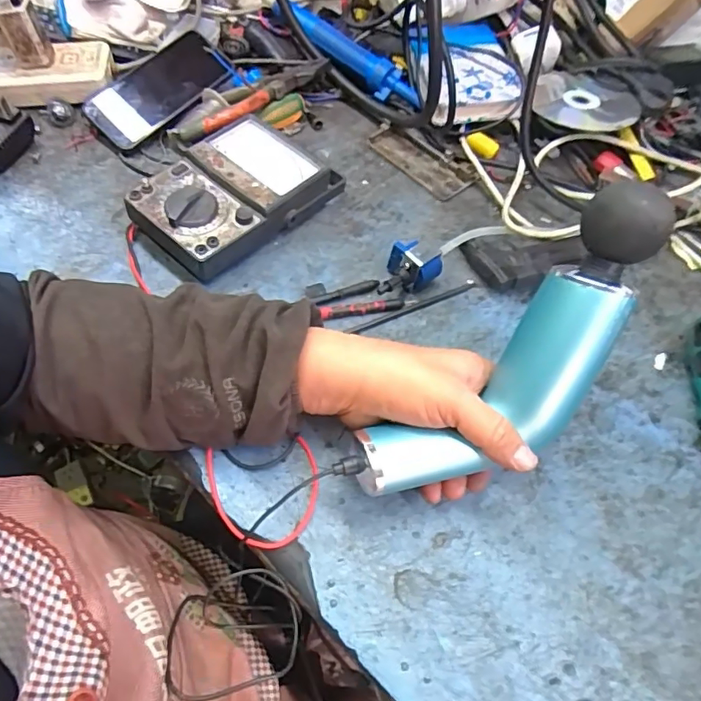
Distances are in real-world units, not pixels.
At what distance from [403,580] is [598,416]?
21.1 cm

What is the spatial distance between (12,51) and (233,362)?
49.3 centimetres

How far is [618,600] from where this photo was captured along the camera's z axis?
1.243 feet

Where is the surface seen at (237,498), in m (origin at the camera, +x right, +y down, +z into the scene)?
(-0.083, 0.107, 0.378)

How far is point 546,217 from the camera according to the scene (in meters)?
0.585

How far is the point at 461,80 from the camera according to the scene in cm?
59.6

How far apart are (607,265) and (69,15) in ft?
2.081

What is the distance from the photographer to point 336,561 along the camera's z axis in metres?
0.367

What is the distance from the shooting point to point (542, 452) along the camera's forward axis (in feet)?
1.417

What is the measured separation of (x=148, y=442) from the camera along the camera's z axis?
14.49 inches

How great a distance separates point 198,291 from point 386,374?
6.01 inches

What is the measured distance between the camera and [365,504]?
15.42 inches

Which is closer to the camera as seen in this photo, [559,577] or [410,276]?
[559,577]

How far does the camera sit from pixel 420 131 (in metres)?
0.610

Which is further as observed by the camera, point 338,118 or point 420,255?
point 338,118

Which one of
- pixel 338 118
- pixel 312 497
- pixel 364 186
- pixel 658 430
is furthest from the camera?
pixel 338 118

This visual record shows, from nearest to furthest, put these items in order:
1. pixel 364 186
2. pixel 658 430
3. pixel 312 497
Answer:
pixel 312 497, pixel 658 430, pixel 364 186

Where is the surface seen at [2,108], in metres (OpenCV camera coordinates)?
(-0.356, -0.247, 0.520)

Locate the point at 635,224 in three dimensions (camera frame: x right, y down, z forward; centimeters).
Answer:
(16.4, -7.3, 33.0)

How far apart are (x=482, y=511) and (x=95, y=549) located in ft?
0.900

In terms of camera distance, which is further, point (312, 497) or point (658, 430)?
point (658, 430)

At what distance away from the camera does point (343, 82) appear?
65.0cm

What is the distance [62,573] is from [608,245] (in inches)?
14.60
